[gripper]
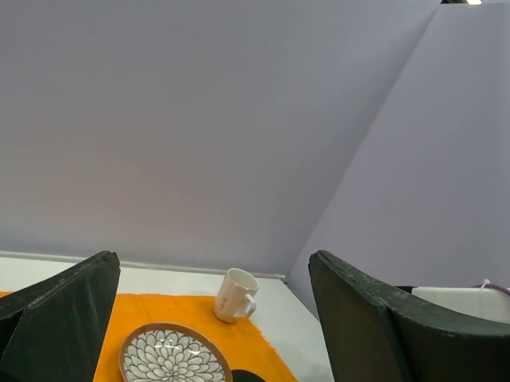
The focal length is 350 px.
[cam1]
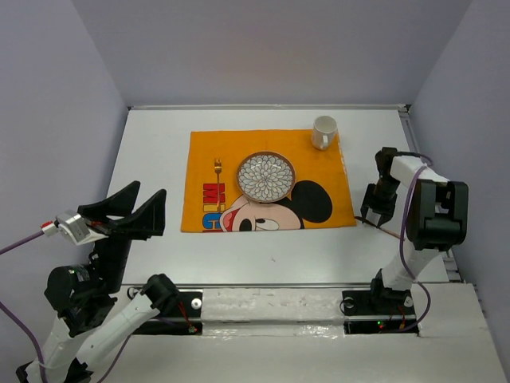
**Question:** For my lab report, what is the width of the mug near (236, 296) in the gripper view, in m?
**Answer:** 0.093 m

